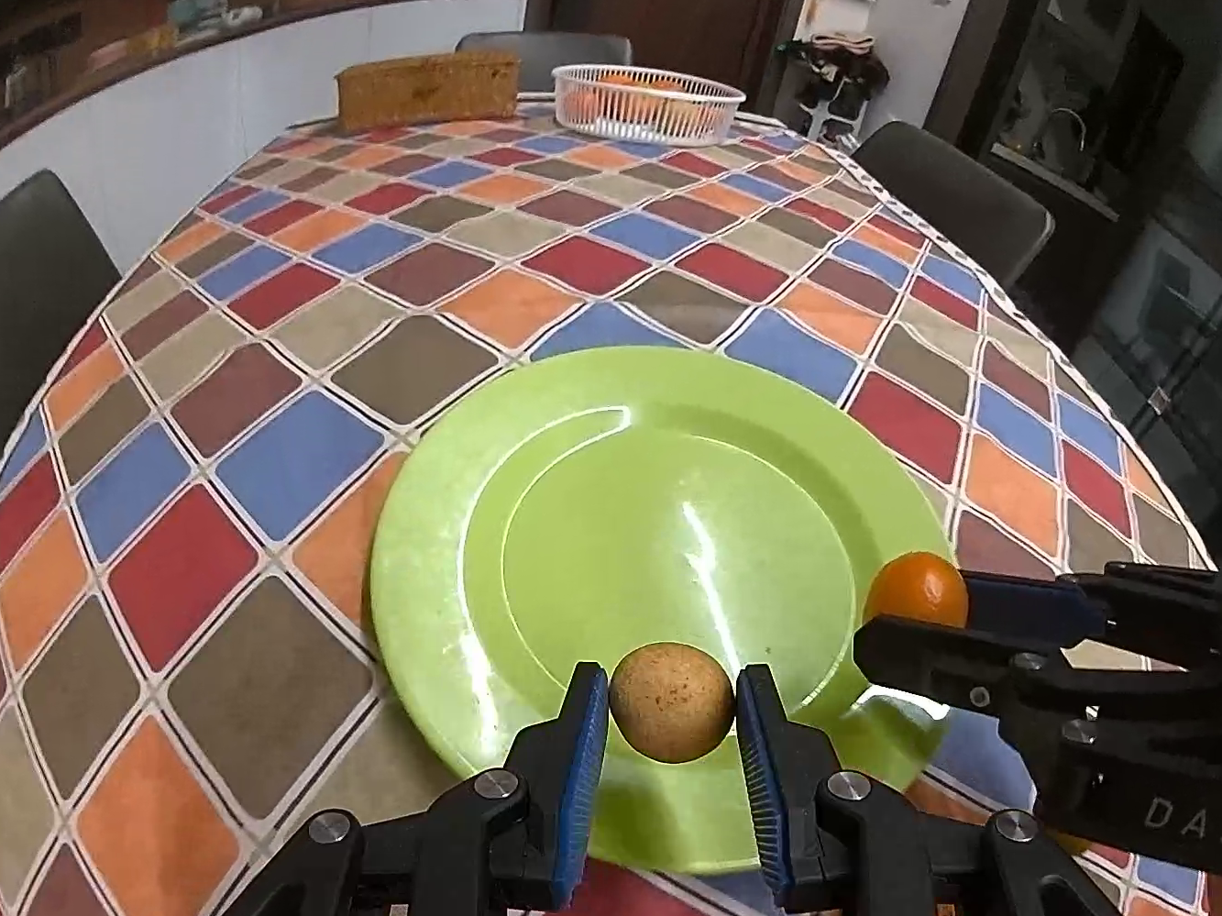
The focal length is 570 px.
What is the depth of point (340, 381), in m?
0.239
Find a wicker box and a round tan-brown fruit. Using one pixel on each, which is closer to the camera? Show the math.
Wicker box: at (428, 89), depth ≈ 51.1 cm
Round tan-brown fruit: at (671, 700), depth ≈ 11.3 cm
Depths: 11.3 < 51.1
Answer: round tan-brown fruit
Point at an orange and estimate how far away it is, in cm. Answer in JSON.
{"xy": [919, 586], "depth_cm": 14.0}
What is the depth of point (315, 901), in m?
0.049
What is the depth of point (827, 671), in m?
0.189
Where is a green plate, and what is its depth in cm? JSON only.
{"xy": [587, 483], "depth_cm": 21.9}
